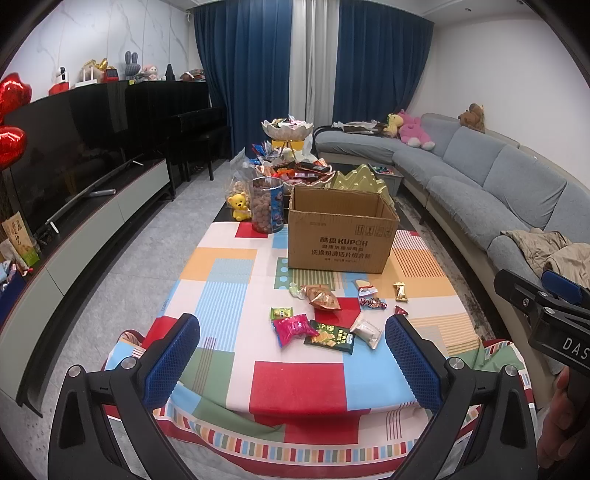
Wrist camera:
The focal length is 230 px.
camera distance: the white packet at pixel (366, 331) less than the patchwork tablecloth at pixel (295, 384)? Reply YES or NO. NO
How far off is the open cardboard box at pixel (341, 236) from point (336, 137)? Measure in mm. 1838
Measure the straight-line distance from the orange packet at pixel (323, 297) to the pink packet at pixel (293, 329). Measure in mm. 86
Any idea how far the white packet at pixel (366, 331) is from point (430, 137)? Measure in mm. 2540
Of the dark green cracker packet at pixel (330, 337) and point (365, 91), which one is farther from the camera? point (365, 91)
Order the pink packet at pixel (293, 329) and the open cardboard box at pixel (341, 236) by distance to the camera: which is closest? pink packet
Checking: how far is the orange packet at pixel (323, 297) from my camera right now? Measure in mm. 420
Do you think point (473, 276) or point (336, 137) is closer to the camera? point (473, 276)
